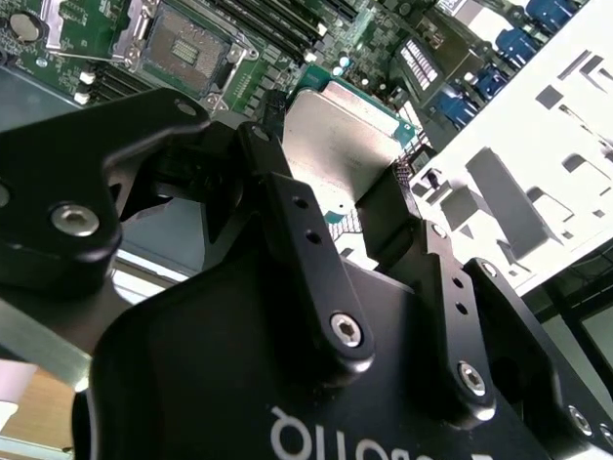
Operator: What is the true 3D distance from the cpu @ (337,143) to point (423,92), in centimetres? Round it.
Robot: Looks like 12 cm.
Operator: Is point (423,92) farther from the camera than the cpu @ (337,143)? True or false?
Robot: true
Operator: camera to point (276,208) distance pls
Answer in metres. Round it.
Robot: About 0.09 m from the camera.
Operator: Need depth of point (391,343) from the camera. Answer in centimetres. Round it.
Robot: Its depth is about 8 cm.
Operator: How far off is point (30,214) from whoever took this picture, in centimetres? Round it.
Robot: Estimated at 6 cm.
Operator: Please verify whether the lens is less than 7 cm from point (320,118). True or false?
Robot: false
